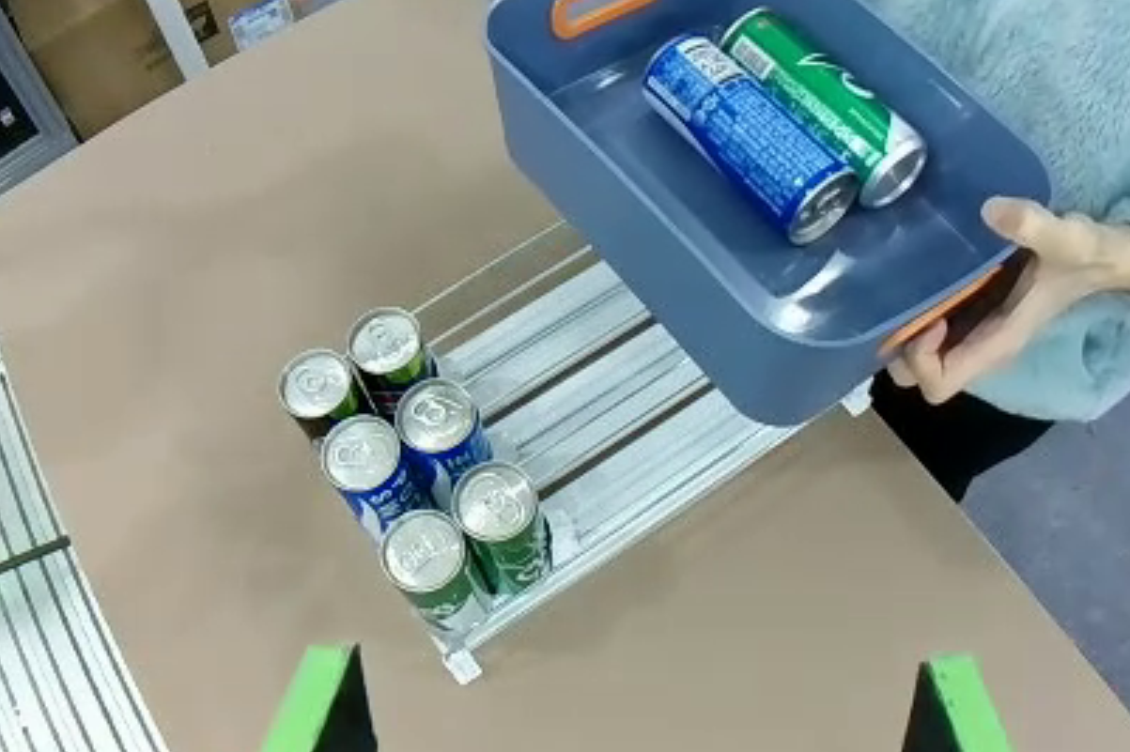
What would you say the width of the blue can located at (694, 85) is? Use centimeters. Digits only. 4.8
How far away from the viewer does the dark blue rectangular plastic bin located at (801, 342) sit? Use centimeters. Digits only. 43.3
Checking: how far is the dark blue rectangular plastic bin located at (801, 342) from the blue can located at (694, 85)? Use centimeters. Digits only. 18.7
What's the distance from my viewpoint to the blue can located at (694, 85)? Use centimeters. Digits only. 54.2
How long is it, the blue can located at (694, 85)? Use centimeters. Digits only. 13.7
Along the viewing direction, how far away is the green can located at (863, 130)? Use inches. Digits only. 20.6
